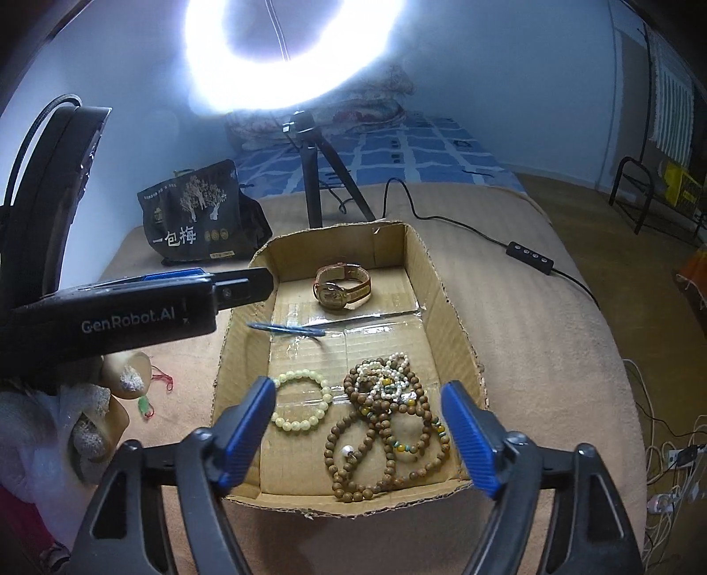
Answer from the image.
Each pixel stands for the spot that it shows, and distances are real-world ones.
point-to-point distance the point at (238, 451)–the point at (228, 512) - 17.1 centimetres
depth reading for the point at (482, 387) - 15.1 centimetres
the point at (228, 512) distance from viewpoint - 15.9 centimetres
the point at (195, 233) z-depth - 36.9 centimetres
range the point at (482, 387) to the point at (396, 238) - 19.9 centimetres
